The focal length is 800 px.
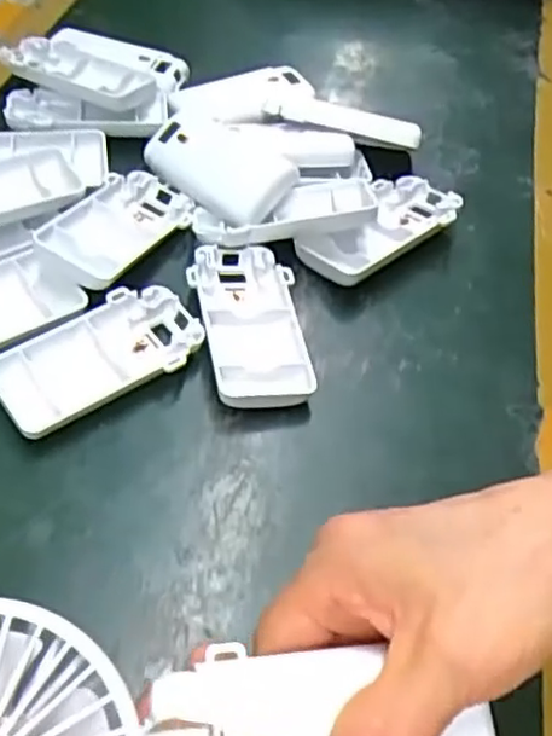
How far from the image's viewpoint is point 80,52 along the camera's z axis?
19.77 inches

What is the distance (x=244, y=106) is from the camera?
19.04 inches

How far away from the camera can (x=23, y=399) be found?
335 millimetres

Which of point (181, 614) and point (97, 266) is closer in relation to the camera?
point (181, 614)

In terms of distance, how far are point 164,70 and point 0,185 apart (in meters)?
0.155

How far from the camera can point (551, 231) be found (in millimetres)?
462

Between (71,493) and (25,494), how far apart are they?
0.018 metres

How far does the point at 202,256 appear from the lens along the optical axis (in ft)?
1.301

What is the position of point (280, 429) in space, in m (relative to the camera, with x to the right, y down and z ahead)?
(0.002, 0.027, 0.358)

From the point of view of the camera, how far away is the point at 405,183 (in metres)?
0.456

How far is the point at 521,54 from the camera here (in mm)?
593

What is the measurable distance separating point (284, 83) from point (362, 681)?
39.0 cm

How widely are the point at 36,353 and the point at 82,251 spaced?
0.200ft

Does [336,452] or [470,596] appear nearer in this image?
[470,596]

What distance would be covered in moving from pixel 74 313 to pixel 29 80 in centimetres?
20.1

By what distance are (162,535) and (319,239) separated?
0.182 metres

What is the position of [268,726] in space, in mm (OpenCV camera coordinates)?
(-2, 95, 215)

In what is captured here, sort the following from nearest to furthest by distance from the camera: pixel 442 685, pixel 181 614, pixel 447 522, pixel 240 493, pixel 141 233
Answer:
pixel 442 685, pixel 447 522, pixel 181 614, pixel 240 493, pixel 141 233

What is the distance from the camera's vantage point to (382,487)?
34.5 centimetres

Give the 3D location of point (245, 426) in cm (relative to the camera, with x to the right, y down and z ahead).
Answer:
(-1.4, 2.6, 35.7)

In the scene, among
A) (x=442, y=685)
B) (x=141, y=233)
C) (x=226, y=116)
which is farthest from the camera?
(x=226, y=116)

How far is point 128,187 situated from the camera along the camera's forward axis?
1.417 ft
